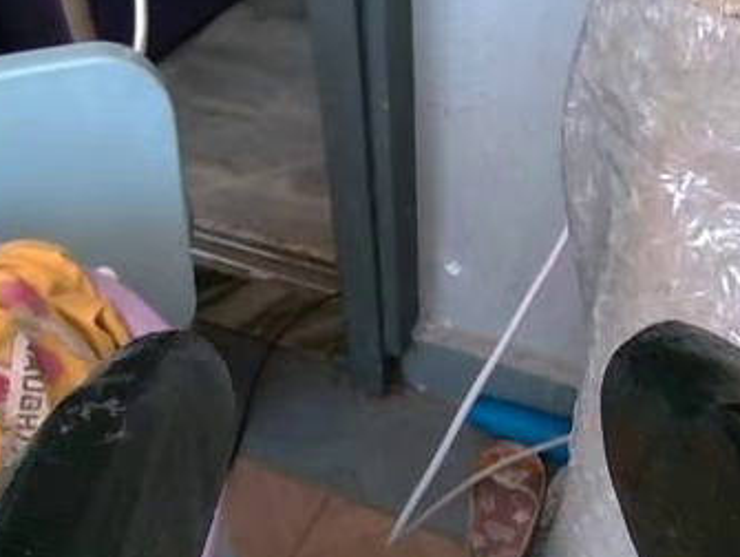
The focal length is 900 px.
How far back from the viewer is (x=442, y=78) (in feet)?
2.778

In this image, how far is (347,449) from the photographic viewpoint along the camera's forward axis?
39.63 inches

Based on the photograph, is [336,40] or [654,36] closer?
[654,36]

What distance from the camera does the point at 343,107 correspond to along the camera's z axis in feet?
2.805

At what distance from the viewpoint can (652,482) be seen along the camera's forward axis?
0.092 metres

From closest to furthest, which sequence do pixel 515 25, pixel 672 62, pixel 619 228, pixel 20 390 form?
pixel 672 62 → pixel 619 228 → pixel 20 390 → pixel 515 25

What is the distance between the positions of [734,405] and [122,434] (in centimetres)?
5.2

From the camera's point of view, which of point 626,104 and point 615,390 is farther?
point 626,104

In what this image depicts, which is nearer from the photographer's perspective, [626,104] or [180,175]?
[626,104]

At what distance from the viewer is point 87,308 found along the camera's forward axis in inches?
14.61

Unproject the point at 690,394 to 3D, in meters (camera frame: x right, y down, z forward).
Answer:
(0.030, 0.011, 0.084)

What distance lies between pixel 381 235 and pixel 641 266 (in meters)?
0.707

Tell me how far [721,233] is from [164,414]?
0.139 m

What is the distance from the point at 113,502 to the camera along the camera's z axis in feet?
0.215

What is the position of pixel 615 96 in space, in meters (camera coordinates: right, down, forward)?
(0.054, -0.040, 0.199)

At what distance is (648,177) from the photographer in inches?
7.74

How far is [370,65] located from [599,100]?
0.636 metres

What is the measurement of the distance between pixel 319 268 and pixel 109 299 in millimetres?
770

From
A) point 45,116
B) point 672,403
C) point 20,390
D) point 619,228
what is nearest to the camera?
point 672,403

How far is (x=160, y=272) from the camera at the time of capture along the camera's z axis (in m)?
0.521

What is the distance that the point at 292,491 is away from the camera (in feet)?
3.193

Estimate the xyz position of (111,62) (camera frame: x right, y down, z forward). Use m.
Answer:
(-0.133, -0.110, 0.461)

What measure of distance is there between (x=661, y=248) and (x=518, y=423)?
30.51 inches
